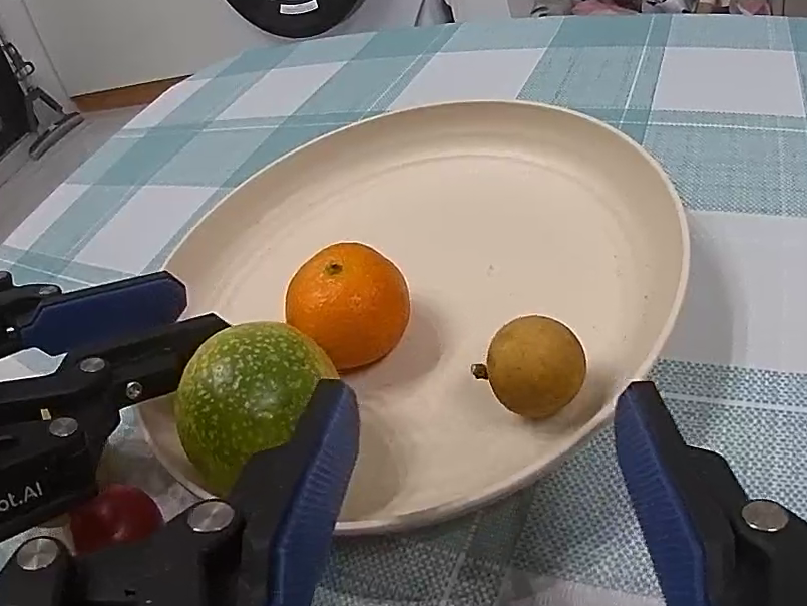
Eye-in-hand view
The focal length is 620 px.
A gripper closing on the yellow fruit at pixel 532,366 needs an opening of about 2.6 cm.
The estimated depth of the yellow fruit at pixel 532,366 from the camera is 15.3 cm.
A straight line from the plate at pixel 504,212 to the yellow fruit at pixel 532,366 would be 9.9 cm long.
